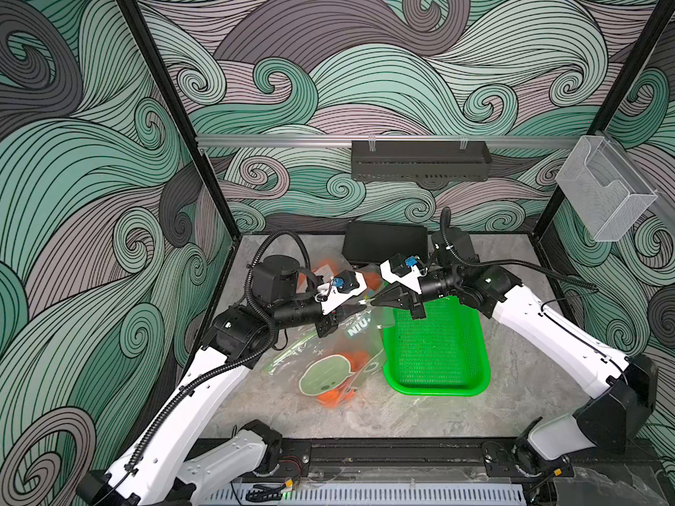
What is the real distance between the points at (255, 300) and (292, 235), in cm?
13.1
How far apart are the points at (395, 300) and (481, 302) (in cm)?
16.5
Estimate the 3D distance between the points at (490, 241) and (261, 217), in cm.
88.3
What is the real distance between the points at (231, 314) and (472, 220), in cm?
100.4
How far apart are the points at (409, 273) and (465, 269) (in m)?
0.102
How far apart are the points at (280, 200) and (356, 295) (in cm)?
73.6
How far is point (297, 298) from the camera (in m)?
0.546
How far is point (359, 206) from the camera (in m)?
1.194
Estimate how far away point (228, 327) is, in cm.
45.8
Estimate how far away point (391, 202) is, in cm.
117.9
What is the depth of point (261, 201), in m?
1.166
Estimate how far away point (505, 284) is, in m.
0.536
